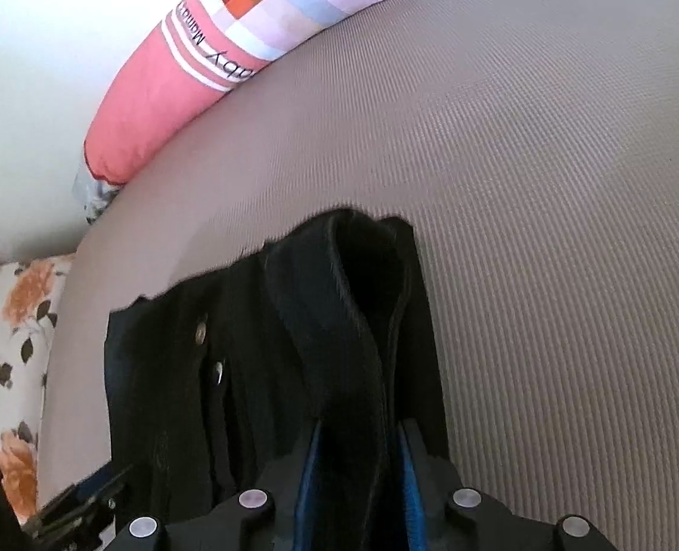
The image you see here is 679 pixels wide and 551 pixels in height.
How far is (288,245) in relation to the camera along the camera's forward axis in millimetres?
133

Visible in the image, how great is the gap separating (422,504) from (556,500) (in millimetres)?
67

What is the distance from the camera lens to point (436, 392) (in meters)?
0.133

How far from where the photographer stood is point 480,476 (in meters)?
0.115

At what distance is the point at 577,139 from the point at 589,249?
67mm

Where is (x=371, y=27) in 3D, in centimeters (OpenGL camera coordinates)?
(2.9, 26.0, -31.7)

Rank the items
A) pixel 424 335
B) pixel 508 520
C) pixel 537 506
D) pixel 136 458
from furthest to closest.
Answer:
pixel 136 458 → pixel 424 335 → pixel 537 506 → pixel 508 520

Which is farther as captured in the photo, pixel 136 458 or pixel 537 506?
pixel 136 458

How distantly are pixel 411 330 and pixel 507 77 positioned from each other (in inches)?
7.07

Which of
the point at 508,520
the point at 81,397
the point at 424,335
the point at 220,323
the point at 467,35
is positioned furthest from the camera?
the point at 81,397

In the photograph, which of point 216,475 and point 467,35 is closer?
point 216,475

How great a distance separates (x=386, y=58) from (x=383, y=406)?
0.929 ft

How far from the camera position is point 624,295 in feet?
0.369

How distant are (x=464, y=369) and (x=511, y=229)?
0.221ft

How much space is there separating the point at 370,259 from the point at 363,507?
0.288 ft

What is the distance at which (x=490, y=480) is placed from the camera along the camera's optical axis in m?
0.112

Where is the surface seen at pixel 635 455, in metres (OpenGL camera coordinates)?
(0.104, -0.058, -0.085)

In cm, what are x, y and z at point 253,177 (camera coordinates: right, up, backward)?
(-7.2, 8.4, -29.8)

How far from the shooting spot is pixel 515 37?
0.680ft

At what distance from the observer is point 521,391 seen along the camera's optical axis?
0.121 m

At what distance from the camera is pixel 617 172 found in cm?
13.3

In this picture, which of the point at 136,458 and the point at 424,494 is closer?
the point at 424,494

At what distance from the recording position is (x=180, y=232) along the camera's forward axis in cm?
34.0
